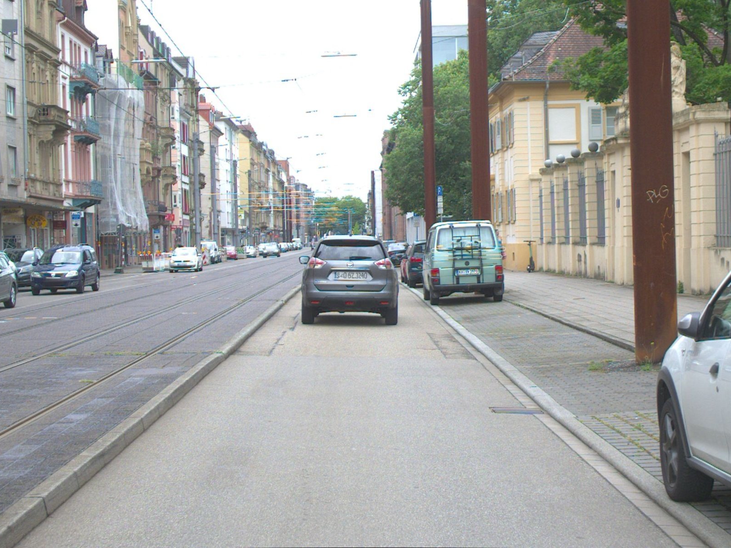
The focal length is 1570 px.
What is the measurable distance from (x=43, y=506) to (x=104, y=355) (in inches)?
453

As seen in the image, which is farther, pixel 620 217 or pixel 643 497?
pixel 620 217

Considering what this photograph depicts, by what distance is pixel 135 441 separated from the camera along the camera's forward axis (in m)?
11.5

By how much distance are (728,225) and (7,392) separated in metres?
21.0

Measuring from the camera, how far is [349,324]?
29290 mm

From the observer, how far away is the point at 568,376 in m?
18.1

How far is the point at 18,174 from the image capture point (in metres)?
74.4

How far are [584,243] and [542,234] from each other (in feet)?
37.6

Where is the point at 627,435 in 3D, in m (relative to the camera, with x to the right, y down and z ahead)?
(2.13, 1.31, 12.71)

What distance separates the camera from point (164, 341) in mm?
22542

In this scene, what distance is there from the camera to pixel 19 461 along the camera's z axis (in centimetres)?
1026

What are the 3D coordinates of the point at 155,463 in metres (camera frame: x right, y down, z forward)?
(-1.46, 1.31, 10.87)

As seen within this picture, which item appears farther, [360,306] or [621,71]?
[621,71]

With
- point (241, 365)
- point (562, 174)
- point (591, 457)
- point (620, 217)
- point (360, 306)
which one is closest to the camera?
point (591, 457)

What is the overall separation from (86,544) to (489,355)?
14.3 meters

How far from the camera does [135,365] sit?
18.2 meters

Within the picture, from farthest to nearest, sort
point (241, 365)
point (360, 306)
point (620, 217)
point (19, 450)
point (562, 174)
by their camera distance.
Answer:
1. point (562, 174)
2. point (620, 217)
3. point (360, 306)
4. point (241, 365)
5. point (19, 450)

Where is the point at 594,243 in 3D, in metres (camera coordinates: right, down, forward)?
(7.47, -0.98, 51.10)

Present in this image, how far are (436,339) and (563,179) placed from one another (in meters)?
35.3

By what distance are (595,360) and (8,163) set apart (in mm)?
57074

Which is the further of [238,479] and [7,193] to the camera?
[7,193]

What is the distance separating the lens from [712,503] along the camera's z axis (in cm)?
916

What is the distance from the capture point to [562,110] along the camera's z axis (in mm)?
63482
